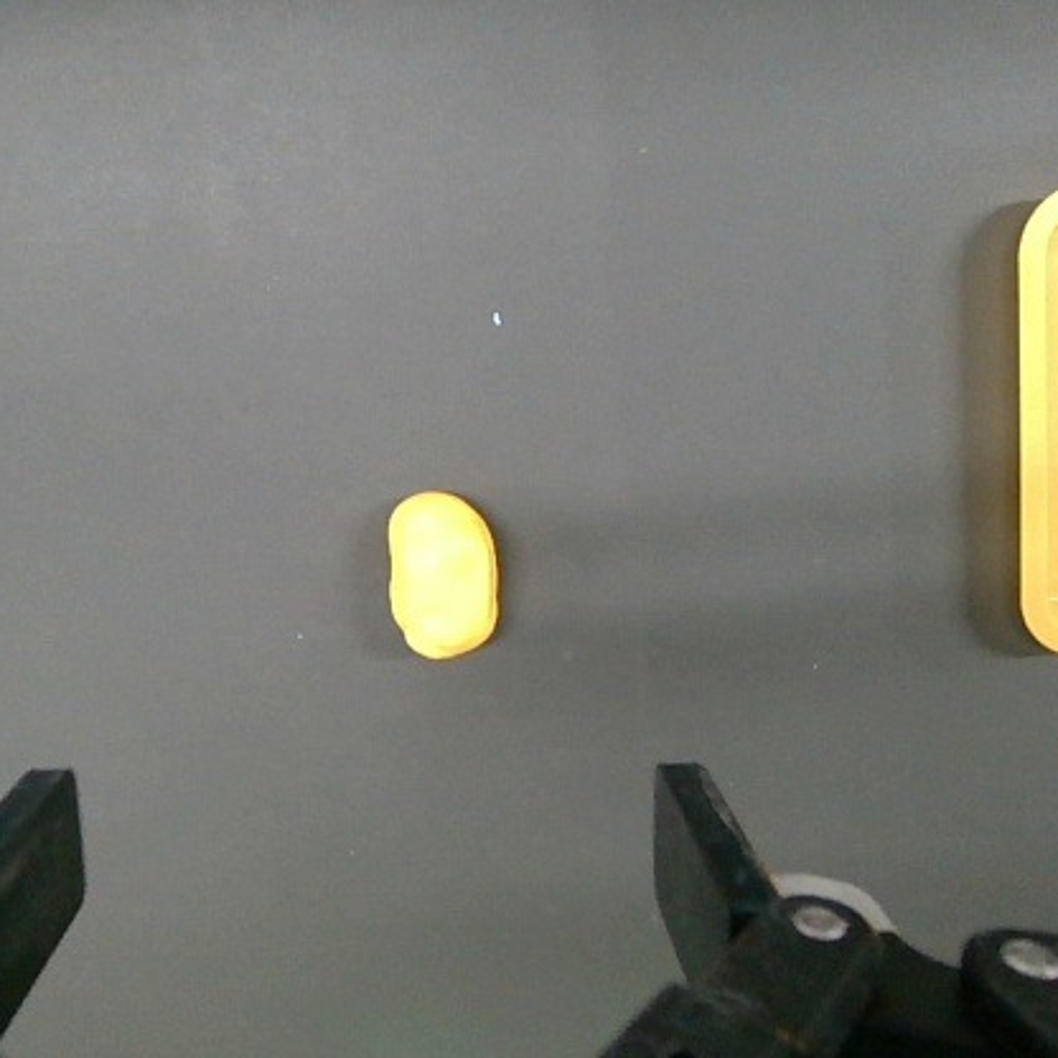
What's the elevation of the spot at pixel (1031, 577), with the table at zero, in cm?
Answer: It's 2.1 cm up.
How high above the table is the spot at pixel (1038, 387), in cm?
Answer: Its height is 2.7 cm.
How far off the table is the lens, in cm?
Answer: The camera is at 56.0 cm.
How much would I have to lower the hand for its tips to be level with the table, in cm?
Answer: I'd estimate 40.9 cm.
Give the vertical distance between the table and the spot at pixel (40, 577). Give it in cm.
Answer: It's 0.0 cm up.
